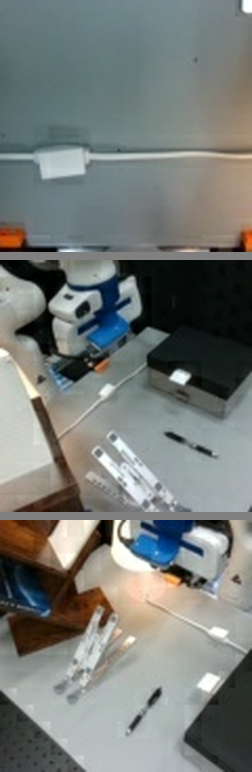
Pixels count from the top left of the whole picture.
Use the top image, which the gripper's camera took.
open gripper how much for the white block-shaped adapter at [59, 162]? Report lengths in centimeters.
3.3 cm, roughly.
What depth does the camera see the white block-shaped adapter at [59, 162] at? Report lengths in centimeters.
Around 32.5 cm.
